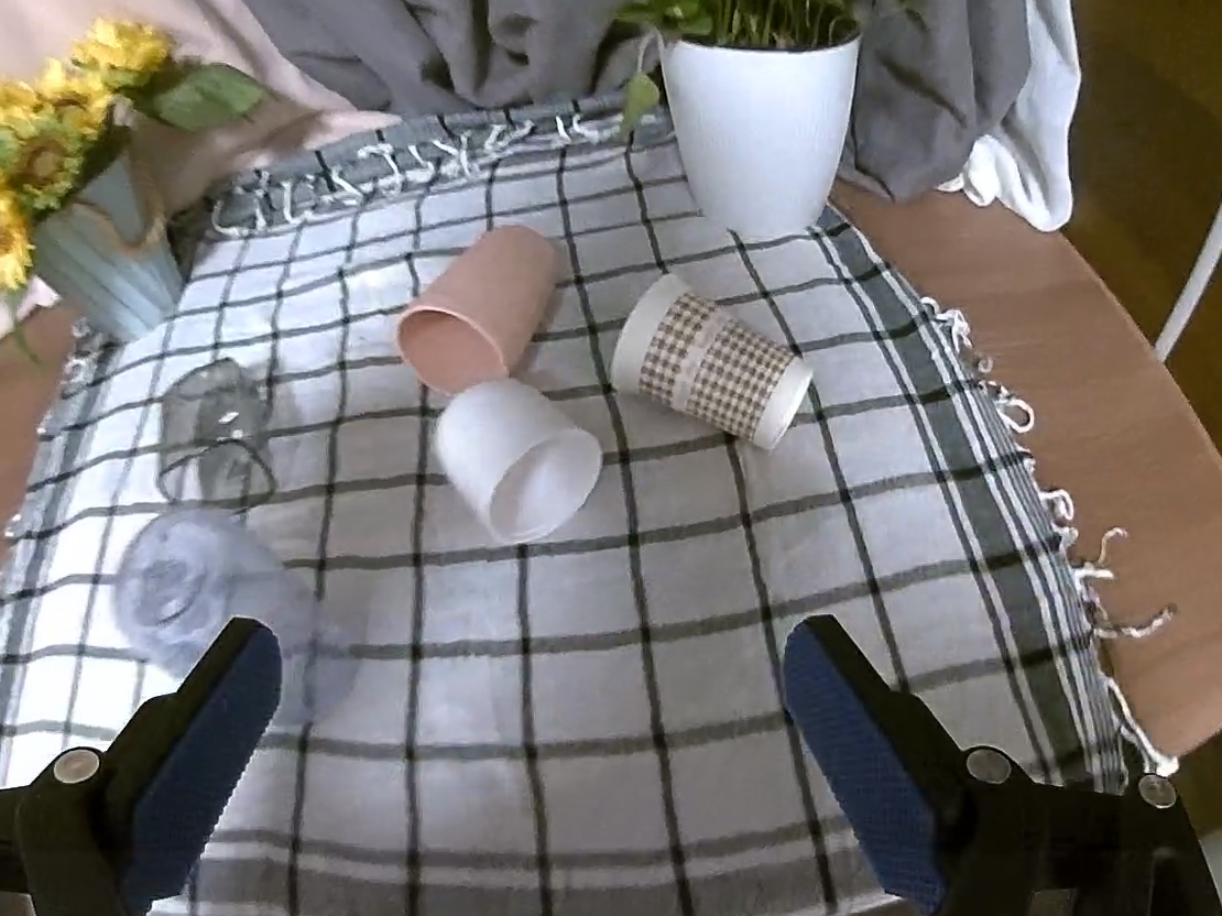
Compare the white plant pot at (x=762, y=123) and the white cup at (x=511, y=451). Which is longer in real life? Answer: The white plant pot.
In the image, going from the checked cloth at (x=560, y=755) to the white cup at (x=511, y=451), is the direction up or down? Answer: Up.
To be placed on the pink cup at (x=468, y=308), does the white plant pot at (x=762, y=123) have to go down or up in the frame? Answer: Down.
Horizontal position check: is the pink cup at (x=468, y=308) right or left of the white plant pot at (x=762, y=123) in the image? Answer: Left.
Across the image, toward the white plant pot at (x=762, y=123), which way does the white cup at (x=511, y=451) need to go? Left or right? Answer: Right.
